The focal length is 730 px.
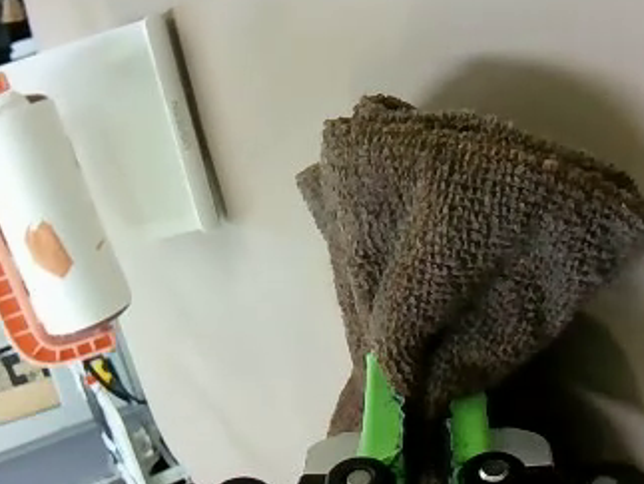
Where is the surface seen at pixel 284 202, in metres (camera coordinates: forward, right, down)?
(0.279, -0.014, -0.015)

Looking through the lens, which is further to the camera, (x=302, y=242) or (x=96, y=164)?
(x=96, y=164)

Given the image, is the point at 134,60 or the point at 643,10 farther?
the point at 134,60

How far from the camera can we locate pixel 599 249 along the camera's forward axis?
113 mm

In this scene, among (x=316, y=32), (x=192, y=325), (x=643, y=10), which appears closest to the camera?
(x=643, y=10)

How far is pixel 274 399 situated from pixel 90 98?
0.591 ft

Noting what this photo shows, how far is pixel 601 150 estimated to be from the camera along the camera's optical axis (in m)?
0.136

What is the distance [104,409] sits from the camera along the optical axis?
2300 mm

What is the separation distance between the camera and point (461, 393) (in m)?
0.125

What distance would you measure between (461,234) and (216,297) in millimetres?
298

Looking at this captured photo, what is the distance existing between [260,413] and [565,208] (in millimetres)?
322

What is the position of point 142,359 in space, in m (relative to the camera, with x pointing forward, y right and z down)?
(0.724, -0.182, 0.122)

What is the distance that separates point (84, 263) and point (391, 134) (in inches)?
7.91

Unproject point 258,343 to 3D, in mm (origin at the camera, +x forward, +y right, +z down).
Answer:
(368, -32, 52)

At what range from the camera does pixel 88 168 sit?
0.347m

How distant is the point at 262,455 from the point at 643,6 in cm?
38.3

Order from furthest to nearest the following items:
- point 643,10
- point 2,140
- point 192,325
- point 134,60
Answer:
point 192,325, point 134,60, point 2,140, point 643,10

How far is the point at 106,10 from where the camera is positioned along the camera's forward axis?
41.6cm

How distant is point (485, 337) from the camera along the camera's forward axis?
124 millimetres

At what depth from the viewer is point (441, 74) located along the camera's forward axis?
171 millimetres

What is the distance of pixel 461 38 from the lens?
0.526ft

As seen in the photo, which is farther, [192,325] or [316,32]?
[192,325]

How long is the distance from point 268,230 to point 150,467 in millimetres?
2120
